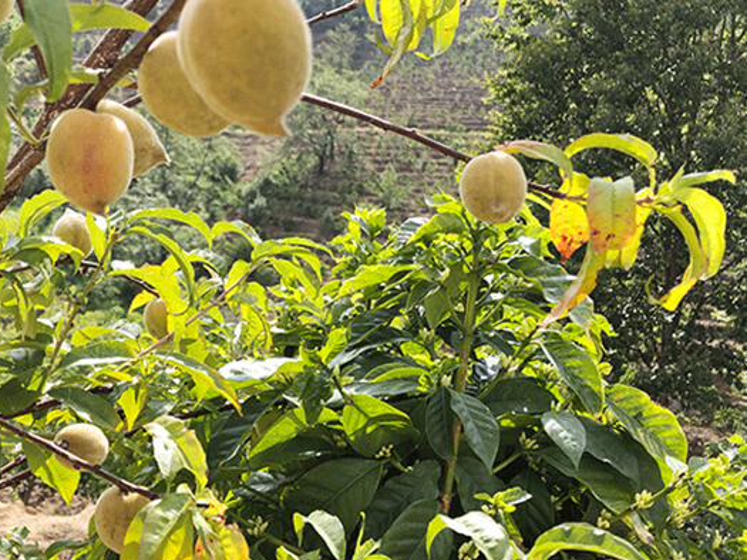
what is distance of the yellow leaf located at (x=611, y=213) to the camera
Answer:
24.8 in or so.
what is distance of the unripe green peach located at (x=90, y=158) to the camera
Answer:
21.3 in or so.
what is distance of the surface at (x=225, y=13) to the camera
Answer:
18.4 in or so.
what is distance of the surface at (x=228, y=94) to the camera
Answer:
18.5 in or so.
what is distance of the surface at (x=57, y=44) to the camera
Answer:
19.1 in or so.
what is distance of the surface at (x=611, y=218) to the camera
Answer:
24.8 in or so.
